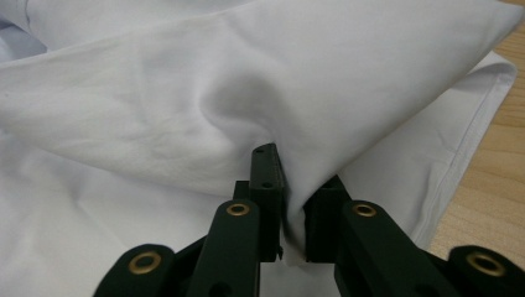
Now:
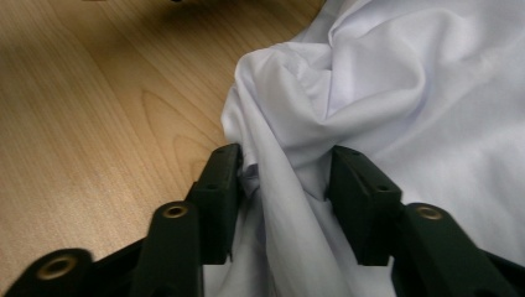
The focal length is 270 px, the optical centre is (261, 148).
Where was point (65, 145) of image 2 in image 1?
out of view
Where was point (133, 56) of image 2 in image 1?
out of view
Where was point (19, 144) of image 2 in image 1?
out of view
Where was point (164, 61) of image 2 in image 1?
out of view
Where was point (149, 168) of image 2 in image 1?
out of view
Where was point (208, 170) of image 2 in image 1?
on the gripper
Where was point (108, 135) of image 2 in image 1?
out of view
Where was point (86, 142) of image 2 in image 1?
out of view
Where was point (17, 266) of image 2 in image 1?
out of view
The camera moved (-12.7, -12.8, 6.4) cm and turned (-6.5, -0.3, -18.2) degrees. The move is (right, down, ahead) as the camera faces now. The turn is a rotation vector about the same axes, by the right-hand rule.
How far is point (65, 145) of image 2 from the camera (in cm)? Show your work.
In image 1: out of view, so can't triangulate
Depth by eye ~ 11.5 cm
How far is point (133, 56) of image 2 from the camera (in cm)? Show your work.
In image 1: out of view, so can't triangulate
Depth by eye ~ 14.0 cm
